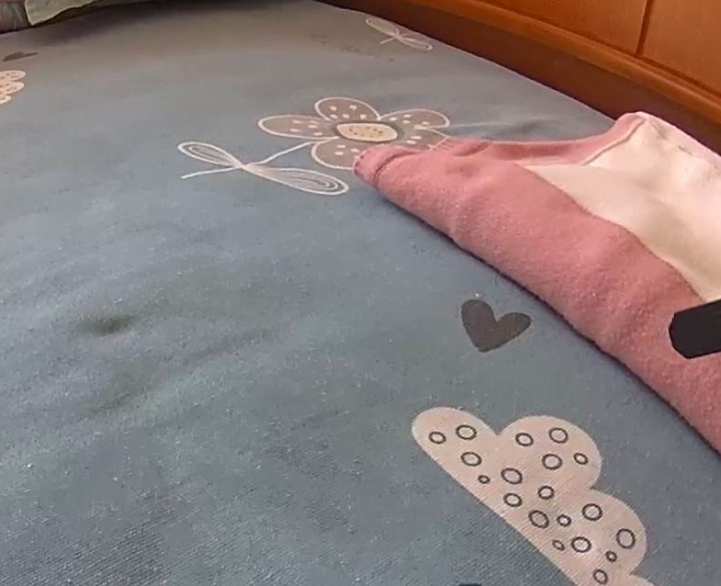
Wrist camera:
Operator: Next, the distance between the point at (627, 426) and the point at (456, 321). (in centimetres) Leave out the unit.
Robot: 10.1
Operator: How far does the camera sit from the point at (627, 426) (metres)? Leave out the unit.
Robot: 0.305
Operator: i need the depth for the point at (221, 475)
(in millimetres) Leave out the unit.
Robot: 248
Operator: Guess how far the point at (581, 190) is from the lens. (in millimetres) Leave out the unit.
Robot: 393
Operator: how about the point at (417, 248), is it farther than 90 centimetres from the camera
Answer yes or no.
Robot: No.
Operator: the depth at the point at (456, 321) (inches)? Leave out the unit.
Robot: 13.7
